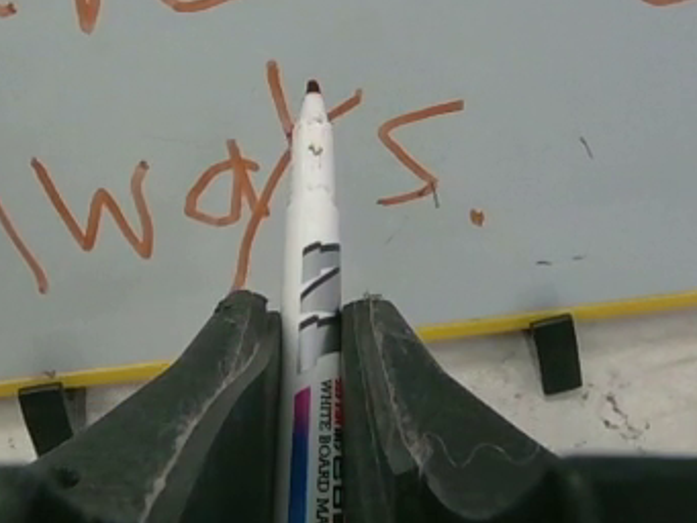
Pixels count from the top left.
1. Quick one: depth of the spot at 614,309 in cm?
29.0
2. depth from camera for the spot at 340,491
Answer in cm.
12.0
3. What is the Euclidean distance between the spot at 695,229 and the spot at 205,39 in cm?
16.0
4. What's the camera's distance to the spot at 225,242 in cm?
25.5
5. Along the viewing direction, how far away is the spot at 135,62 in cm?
21.9
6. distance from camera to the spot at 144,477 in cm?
7.4
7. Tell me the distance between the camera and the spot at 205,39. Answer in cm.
21.8
